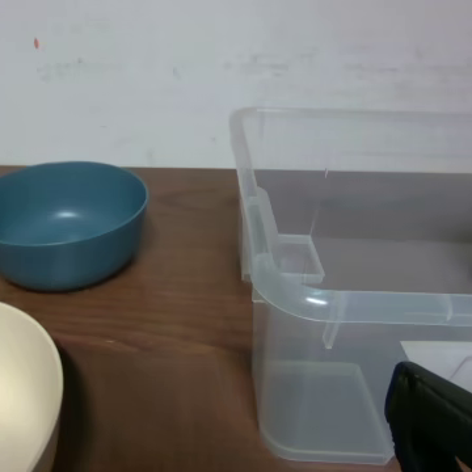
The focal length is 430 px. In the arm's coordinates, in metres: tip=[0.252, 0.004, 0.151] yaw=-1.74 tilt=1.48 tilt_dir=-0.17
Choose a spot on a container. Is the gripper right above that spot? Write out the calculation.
Container: pixel (370, 185)
Going straight down, the gripper lands: below the picture
Error right in the picture ≈ 0.189 m
Error up in the picture ≈ 0.310 m
Picture right, in the arm's axes = (cos(yaw), sin(yaw)) = (cos(-1.74), sin(-1.74)) = (-0.168, -0.986)
Picture up, in the arm's axes = (-sin(yaw), cos(yaw)) = (0.986, -0.168)
Move = error right · picture right + error up · picture up = 0.189 · (-0.168, -0.986) + 0.310 · (0.986, -0.168) = (0.274, -0.238) m
New position = tip + move = (0.252, 0.004) + (0.274, -0.238) = (0.526, -0.234) m
Distance to move = √(0.274² + (-0.238)²) = 0.363 m
Lined up (within 0.02 m)? 0.363 ≥ 0.02, so no
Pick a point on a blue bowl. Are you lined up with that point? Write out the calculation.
Blue bowl: pixel (55, 215)
Going straight down, the gripper lands: below the picture
Error right in the picture ≈ -0.128 m
Error up in the picture ≈ 0.349 m
Picture right, in the arm's axes = (cos(yaw), sin(yaw)) = (cos(-1.74), sin(-1.74)) = (-0.168, -0.986)
Picture up, in the arm's axes = (-sin(yaw), cos(yaw)) = (0.986, -0.168)
Move = error right · picture right + error up · picture up = -0.128 · (-0.168, -0.986) + 0.349 · (0.986, -0.168) = (0.366, 0.068) m
New position = tip + move = (0.252, 0.004) + (0.366, 0.068) = (0.618, 0.072) m
Distance to move = √(0.366² + 0.068²) = 0.372 m
Lined up (within 0.02 m)? 0.372 ≥ 0.02, so no
